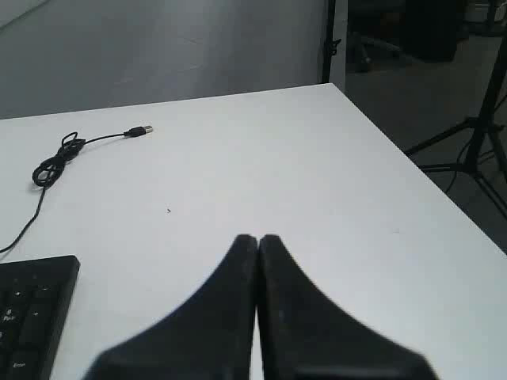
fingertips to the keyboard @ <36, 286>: left by 16.7 cm, down by 11.3 cm, forward by 15.5 cm
